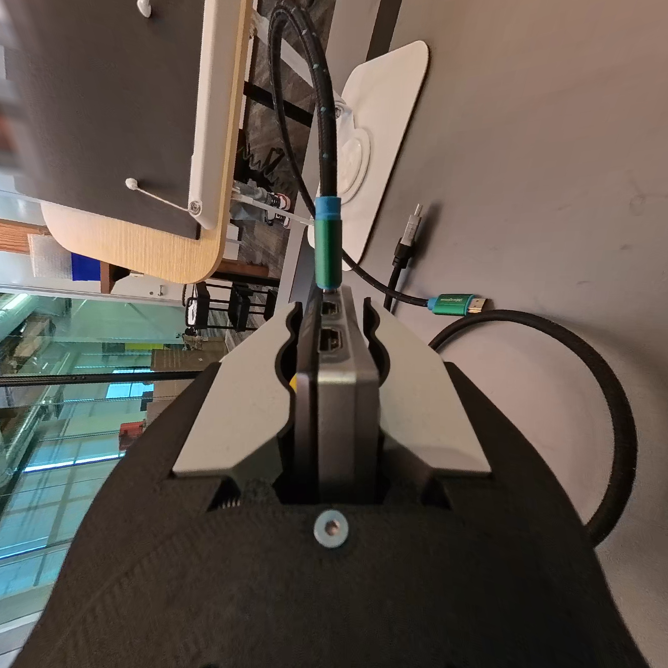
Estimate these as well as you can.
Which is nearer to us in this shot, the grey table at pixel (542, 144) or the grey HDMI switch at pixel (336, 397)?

The grey HDMI switch is nearer the lens.

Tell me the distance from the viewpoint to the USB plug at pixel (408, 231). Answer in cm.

25.2 cm or so.

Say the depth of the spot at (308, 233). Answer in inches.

The spot at (308, 233) sits about 17.8 in away.

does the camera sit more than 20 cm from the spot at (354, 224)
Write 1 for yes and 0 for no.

1

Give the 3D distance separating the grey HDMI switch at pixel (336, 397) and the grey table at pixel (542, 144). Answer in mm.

221 mm or so.

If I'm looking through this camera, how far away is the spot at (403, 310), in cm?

I'd estimate 27.4 cm.

